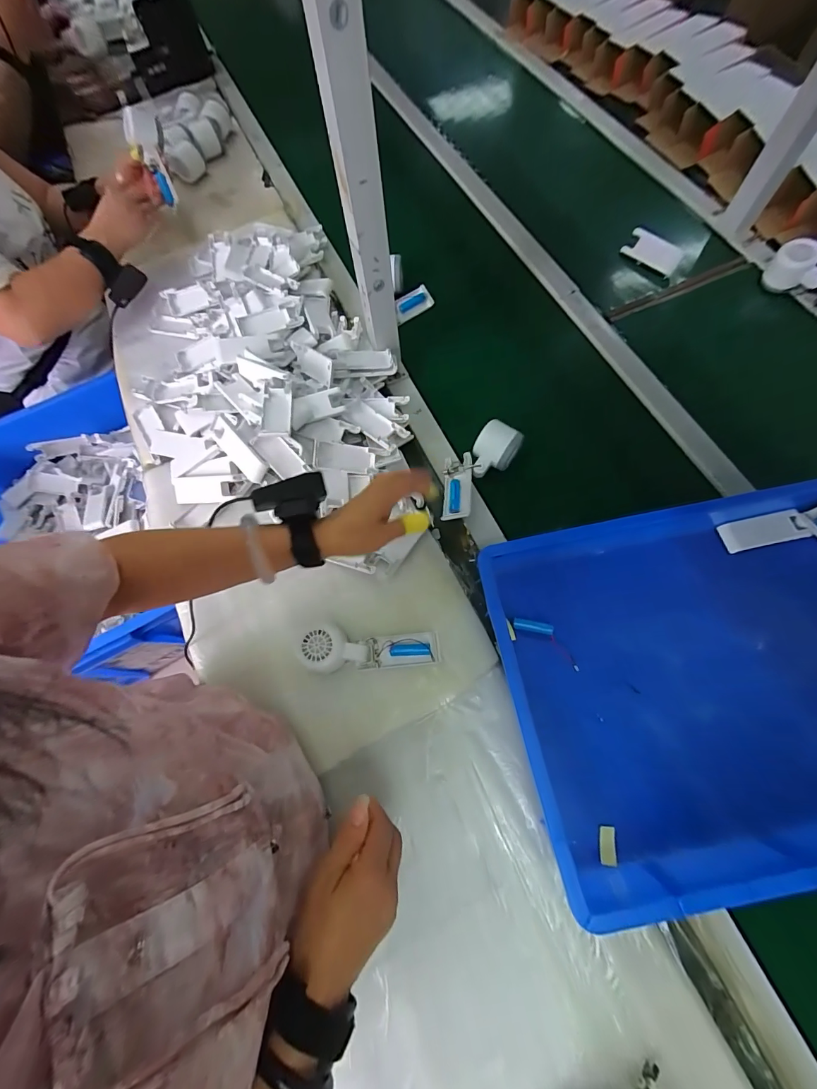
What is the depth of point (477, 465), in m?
0.538
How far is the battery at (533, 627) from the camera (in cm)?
49.6
